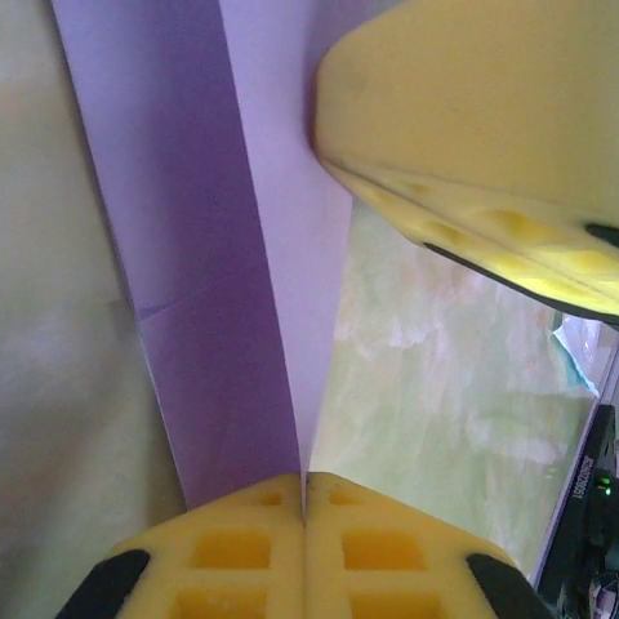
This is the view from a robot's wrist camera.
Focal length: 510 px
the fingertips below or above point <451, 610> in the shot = Above
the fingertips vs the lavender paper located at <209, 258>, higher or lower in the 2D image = Lower
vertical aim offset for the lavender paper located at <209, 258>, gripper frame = 0.04 meters up
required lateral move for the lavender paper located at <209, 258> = Left
